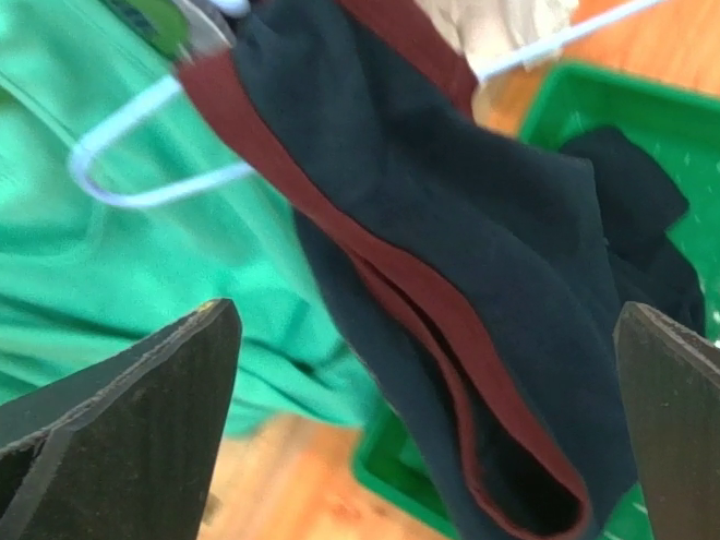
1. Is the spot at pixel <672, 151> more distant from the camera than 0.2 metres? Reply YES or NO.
YES
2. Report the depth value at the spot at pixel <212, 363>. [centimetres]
approximately 13.4 centimetres
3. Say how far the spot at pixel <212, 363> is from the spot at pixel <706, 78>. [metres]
approximately 0.572 metres
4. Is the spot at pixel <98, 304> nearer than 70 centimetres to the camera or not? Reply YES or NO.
YES
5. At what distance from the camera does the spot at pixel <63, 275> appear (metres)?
approximately 0.469 metres
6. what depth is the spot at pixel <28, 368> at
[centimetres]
approximately 51.4 centimetres
